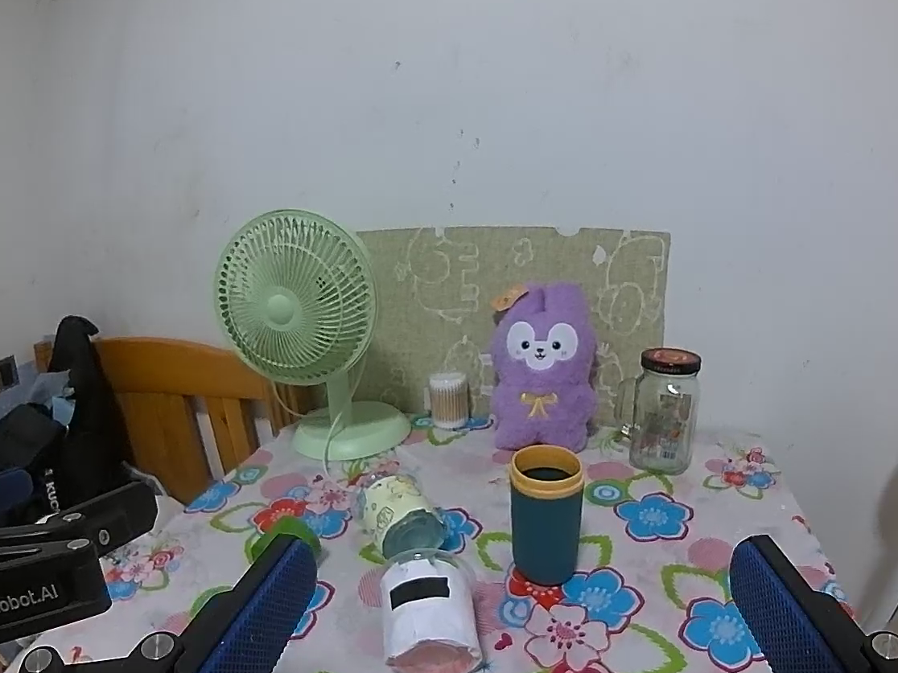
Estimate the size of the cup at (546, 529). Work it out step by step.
True span ≈ 12.2 cm
Endpoints: (546, 445), (546, 585)
Span in the image = 585 - 445 = 140 px
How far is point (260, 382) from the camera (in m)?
0.759
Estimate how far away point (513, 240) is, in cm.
66.7
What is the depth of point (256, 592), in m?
0.082
